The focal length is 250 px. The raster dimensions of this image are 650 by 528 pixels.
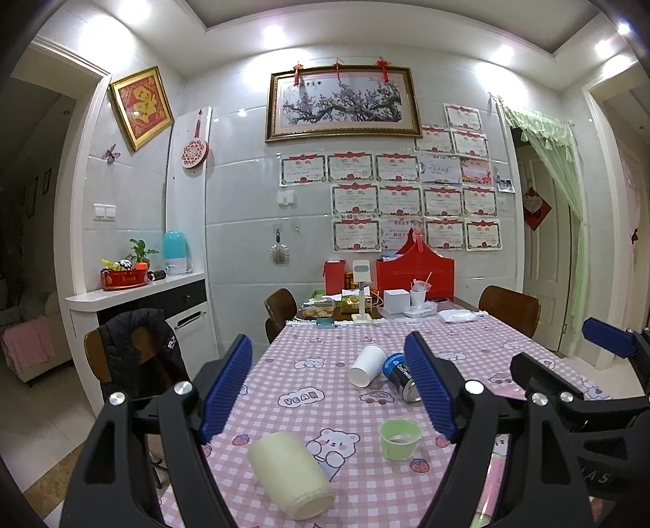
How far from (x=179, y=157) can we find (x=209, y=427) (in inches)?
73.79

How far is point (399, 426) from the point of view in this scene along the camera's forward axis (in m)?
0.319

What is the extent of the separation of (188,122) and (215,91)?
0.315 metres

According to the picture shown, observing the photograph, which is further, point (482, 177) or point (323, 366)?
point (482, 177)

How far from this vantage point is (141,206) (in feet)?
3.986

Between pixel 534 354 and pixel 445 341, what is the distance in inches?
11.38

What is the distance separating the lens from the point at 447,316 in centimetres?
85.7

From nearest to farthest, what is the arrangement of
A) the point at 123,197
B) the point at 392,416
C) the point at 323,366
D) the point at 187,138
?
1. the point at 392,416
2. the point at 323,366
3. the point at 123,197
4. the point at 187,138

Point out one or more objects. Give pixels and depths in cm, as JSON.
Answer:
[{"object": "cream cup", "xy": [291, 475], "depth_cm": 20.1}]

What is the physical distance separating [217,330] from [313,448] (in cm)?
143.9

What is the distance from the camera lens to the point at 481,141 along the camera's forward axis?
1259 millimetres

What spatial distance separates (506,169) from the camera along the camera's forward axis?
126.3 cm

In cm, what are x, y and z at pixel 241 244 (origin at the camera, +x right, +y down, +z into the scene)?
(-52.4, -16.9, 147.4)

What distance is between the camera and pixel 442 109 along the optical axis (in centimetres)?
125.9

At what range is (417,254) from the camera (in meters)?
1.185

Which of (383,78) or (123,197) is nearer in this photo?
(123,197)

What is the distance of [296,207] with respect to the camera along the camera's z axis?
142.1 cm

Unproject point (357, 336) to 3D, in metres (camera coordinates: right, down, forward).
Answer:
(0.100, 0.210, 0.788)
